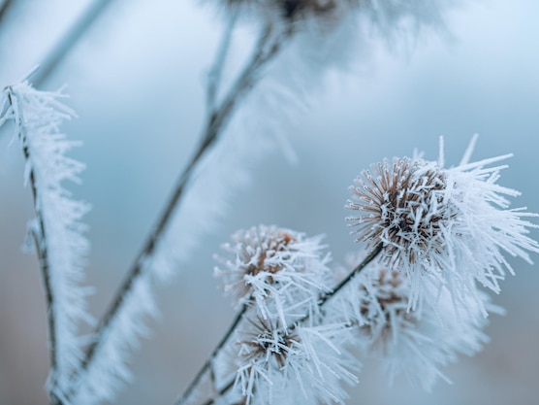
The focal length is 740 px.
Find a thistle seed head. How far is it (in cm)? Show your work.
Pixel: (401, 209)
Endpoints: (385, 159), (417, 260)
Size in the image = √((417 - 385)² + (260 - 159)²) = 106 px
Physical size ≈ 2.3 cm
Depth = focal length · physical size / size in the image = 740 · 2.3 / 106 = 16.1 cm
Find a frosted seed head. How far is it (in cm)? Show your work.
Pixel: (274, 272)
Endpoints: (216, 257), (329, 287)
Size in the image = √((329 - 216)² + (287 - 257)²) = 117 px
Physical size ≈ 2.8 cm
Depth = focal length · physical size / size in the image = 740 · 2.8 / 117 = 17.7 cm
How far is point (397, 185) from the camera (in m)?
0.162
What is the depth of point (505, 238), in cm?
15.9
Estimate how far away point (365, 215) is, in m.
0.169
